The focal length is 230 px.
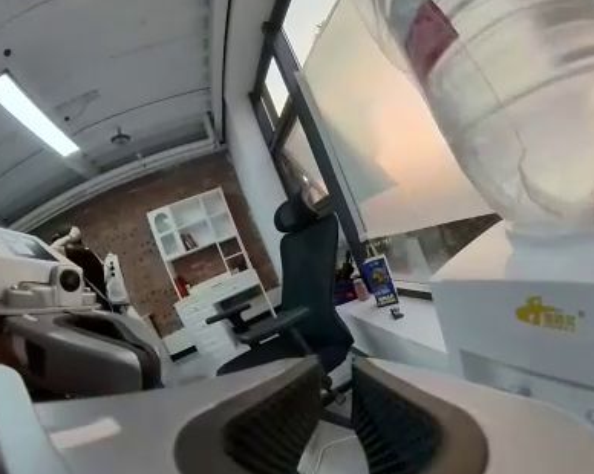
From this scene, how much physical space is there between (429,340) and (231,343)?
7.480 ft

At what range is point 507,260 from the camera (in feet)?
0.584

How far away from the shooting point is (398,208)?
3.631ft

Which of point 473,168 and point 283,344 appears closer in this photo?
point 473,168

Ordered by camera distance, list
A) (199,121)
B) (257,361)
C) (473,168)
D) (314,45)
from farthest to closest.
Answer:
(199,121) → (314,45) → (257,361) → (473,168)

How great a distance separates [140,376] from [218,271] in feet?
9.905

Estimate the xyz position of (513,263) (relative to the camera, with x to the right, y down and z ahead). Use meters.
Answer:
(0.208, 0.024, 0.165)

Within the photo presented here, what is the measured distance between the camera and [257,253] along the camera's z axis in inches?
120.96

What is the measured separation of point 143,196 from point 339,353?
3.104 metres

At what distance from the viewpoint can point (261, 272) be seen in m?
3.073

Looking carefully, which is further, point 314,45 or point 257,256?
point 257,256

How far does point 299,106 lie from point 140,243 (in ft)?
8.588

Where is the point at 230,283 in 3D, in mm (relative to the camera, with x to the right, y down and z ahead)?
(-760, 521, 2585)

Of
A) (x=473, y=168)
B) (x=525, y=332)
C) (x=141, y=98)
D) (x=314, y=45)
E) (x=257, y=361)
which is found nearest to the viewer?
(x=525, y=332)

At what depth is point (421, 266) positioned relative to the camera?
1.214 meters

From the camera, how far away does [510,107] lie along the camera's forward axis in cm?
13.2

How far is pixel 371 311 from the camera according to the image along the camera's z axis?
123.2cm

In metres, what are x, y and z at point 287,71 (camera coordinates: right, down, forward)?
(-0.100, -1.171, 1.463)

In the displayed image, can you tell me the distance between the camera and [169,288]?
112.05 inches

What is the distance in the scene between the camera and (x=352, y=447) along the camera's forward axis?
0.763m

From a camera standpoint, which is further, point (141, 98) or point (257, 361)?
point (141, 98)

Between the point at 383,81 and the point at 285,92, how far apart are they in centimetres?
115.6

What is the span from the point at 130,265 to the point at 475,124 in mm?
3517
